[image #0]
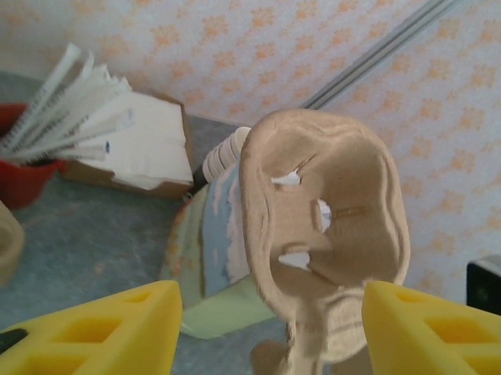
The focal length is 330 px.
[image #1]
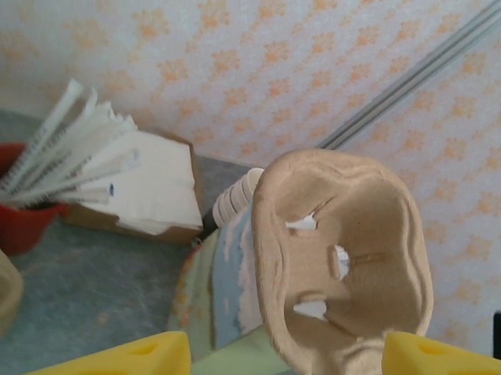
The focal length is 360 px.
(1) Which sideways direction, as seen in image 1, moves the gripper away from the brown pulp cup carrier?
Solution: Left.
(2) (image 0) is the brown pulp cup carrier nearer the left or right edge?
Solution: Right.
